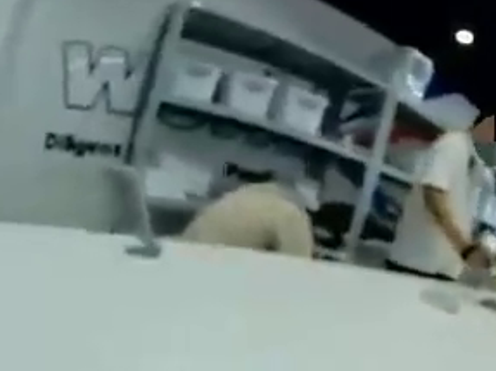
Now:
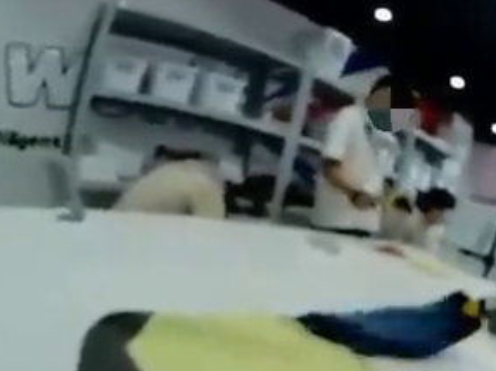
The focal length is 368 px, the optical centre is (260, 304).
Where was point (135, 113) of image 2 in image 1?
[205, 125]
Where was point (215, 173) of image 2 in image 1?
[297, 200]
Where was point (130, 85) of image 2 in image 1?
[203, 93]
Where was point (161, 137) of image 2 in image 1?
[231, 153]
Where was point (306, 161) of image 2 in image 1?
[384, 191]
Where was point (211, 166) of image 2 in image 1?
[290, 191]
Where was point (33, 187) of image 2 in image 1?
[93, 198]
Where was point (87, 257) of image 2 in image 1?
[175, 330]
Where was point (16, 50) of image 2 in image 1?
[75, 48]
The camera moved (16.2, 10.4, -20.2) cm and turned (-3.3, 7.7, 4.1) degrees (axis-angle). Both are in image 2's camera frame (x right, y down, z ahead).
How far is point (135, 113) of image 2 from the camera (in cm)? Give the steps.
Same point in image 1: (205, 125)
Lens distortion: too large to triangulate
Depth by eye ≈ 238.3 cm
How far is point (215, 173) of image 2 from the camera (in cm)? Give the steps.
Same point in image 1: (297, 200)
Lens distortion: too large to triangulate
Depth by eye ≈ 244.2 cm
